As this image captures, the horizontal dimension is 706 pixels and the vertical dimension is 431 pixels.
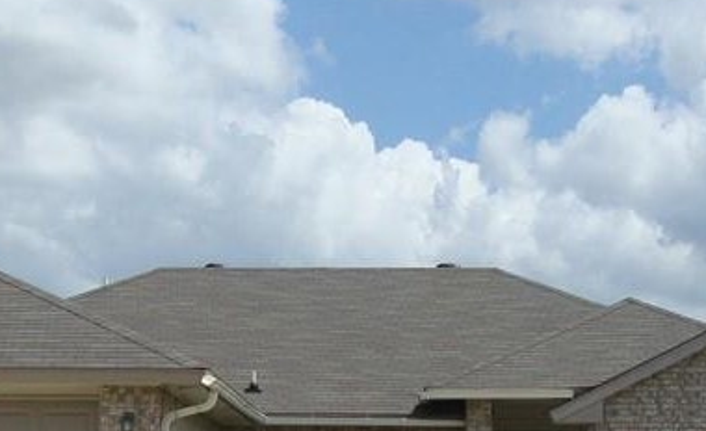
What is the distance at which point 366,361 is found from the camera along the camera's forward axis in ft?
88.4

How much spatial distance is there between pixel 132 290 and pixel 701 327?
9.32 metres

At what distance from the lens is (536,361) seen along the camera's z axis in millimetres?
24370

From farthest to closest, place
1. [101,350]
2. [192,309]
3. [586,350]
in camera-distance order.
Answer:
[192,309]
[586,350]
[101,350]

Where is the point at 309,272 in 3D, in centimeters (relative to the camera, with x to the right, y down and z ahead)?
(-74, 95, 3081)

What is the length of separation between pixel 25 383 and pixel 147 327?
910cm

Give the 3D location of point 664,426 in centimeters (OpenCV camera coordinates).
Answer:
(391, 265, 2323)

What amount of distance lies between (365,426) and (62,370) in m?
7.13

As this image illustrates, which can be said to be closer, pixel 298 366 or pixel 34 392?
pixel 34 392

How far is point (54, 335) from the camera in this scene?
767 inches

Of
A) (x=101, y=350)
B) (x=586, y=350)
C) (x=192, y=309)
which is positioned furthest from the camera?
(x=192, y=309)

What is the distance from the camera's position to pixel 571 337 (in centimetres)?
2529

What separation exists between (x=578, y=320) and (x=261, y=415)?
6.19 meters

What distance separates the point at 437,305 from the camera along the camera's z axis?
29.4 m

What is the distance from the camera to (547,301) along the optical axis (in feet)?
96.5

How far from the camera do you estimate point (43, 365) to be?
1889cm

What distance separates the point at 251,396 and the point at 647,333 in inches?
218

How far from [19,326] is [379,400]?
23.0 ft

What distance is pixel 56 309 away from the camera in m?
20.1

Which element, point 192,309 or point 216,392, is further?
point 192,309

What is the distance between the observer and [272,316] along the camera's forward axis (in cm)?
2898

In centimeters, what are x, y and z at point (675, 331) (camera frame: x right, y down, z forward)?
(450, 162, 2585)

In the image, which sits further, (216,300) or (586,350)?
(216,300)
